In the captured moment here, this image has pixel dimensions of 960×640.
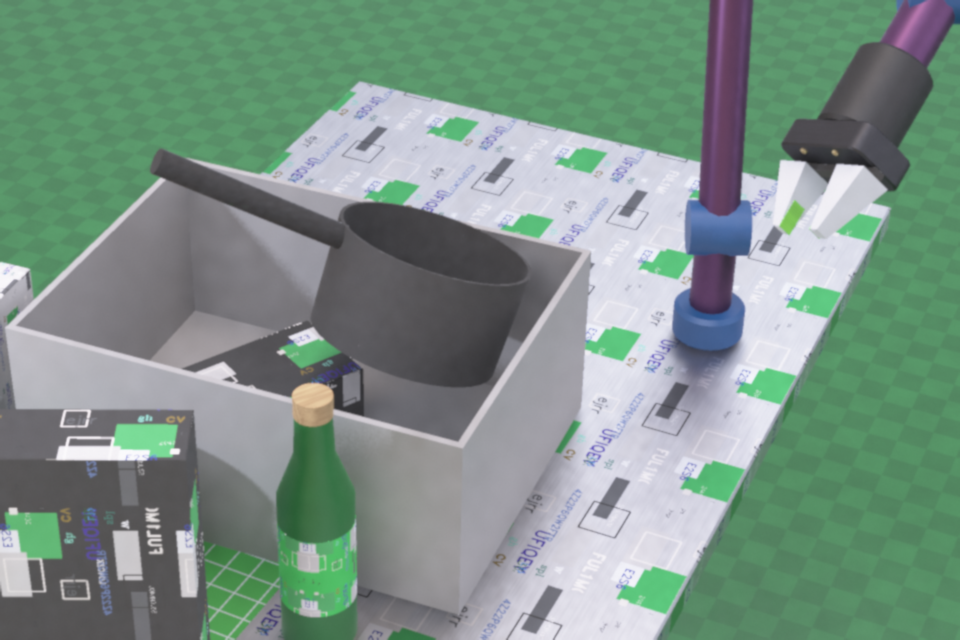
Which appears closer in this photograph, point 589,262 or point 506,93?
point 589,262

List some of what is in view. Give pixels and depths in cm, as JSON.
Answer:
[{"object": "pot", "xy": [386, 290], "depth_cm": 164.5}]

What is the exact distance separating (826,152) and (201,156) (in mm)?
2279

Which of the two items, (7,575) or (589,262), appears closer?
(7,575)

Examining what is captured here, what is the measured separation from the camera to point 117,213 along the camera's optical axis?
3445 millimetres

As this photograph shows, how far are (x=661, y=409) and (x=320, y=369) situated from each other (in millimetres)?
318

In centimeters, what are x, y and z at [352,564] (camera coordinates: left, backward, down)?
(9.8, -156.0, 18.8)

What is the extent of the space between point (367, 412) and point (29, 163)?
1901 millimetres

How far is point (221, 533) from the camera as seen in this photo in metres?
1.682

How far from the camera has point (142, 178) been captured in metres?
3.542

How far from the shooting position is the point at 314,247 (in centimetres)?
186.9

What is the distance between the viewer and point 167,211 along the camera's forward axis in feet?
6.109

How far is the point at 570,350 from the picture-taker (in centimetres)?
177.4

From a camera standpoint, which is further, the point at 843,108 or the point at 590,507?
the point at 590,507

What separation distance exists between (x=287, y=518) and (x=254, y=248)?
17.31 inches

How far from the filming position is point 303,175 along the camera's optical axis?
2188mm

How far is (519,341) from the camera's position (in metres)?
1.838

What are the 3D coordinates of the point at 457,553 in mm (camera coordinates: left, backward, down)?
(18, -1593, 183)
